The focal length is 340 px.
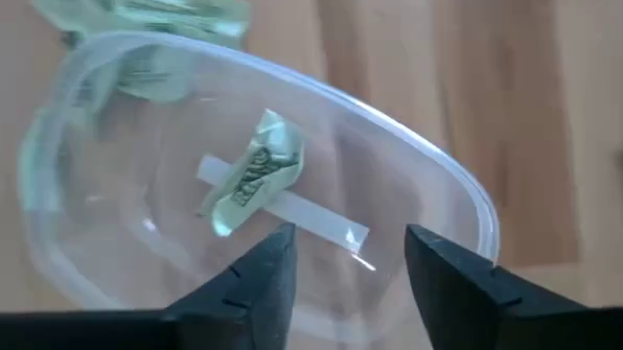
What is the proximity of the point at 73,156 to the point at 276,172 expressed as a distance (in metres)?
0.112

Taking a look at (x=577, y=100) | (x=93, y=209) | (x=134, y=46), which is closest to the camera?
(x=577, y=100)

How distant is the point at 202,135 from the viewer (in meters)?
0.158

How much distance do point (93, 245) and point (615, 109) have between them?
23.6cm

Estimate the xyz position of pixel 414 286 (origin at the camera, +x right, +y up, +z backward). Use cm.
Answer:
(3.0, -3.3, -9.8)

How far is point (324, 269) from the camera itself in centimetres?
14.7

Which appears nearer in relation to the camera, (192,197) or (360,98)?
(360,98)

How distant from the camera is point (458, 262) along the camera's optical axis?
7.6 centimetres

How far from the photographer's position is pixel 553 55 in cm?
12.2

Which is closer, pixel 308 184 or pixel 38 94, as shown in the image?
pixel 308 184

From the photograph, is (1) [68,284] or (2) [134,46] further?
(1) [68,284]

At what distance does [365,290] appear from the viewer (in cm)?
14.4

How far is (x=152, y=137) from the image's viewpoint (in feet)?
0.538

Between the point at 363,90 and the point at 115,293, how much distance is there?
6.20 inches

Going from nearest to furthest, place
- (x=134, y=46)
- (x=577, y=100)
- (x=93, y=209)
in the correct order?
(x=577, y=100) → (x=134, y=46) → (x=93, y=209)

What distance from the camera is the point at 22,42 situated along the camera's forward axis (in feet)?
0.584

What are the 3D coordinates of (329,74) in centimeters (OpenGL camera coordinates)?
(0.8, 4.2, -14.2)

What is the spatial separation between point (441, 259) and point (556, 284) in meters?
0.083

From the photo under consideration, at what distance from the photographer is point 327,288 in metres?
0.148

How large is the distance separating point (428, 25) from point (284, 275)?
109 millimetres

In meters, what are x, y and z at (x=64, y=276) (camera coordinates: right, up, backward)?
(-0.130, -0.053, -0.182)

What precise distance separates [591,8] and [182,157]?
174 millimetres

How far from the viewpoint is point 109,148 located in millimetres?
170
